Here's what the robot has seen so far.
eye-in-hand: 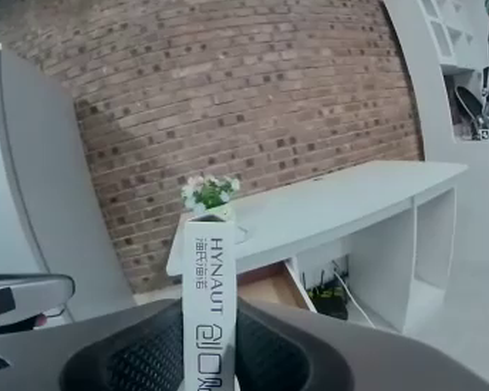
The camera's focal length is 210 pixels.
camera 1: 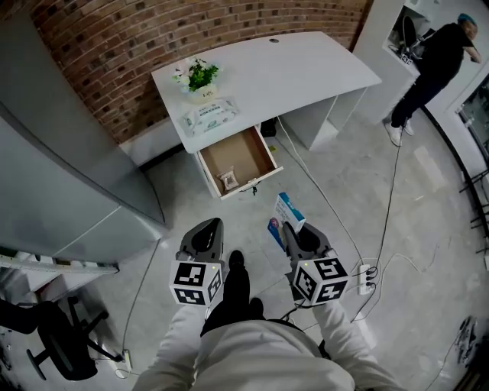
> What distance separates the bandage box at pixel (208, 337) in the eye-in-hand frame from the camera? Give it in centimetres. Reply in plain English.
The bandage box at pixel (208, 337) in the eye-in-hand frame is at a depth of 8.5 cm.
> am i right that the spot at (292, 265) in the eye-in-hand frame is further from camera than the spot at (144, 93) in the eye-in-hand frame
no
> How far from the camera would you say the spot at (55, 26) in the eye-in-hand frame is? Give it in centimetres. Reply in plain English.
Relative to the camera, the spot at (55, 26) in the eye-in-hand frame sits at a depth of 71.0 cm.
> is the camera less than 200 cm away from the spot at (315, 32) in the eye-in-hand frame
yes
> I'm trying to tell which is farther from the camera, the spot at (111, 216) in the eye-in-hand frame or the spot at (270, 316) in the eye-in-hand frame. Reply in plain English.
Comparing how far the spot at (111, 216) in the eye-in-hand frame and the spot at (270, 316) in the eye-in-hand frame are from the camera, the farther is the spot at (111, 216) in the eye-in-hand frame.
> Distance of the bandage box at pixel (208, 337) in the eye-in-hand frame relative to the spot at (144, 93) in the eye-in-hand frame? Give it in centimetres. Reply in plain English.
The Euclidean distance from the spot at (144, 93) in the eye-in-hand frame to the bandage box at pixel (208, 337) in the eye-in-hand frame measures 110.3 cm.
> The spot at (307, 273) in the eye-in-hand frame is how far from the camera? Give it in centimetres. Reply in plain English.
Relative to the camera, the spot at (307, 273) in the eye-in-hand frame sits at a depth of 120.5 cm.
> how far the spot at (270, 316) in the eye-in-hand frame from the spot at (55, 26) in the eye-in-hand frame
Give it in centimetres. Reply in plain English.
The Euclidean distance from the spot at (270, 316) in the eye-in-hand frame to the spot at (55, 26) in the eye-in-hand frame measures 152.8 cm.
